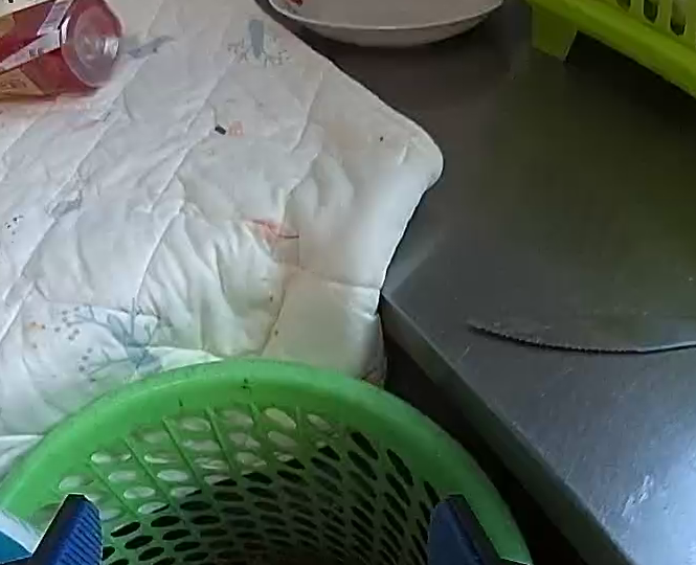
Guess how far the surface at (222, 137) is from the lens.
The depth is 37 cm.
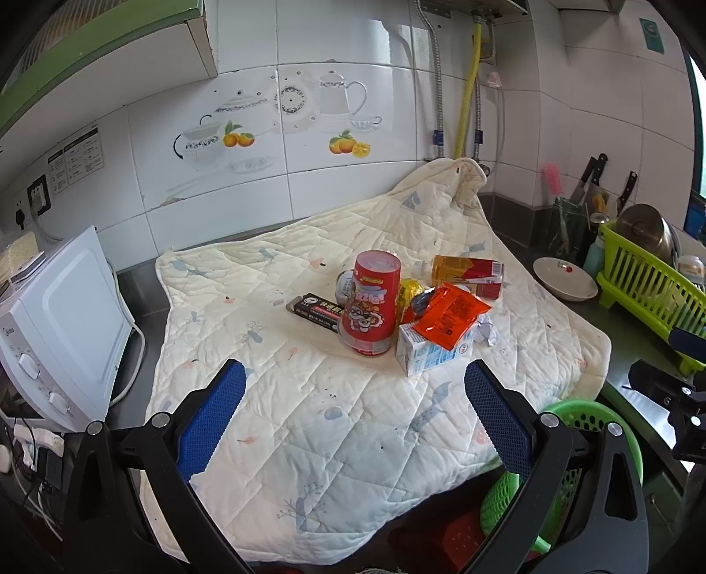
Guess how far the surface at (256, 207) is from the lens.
The depth is 54 cm.
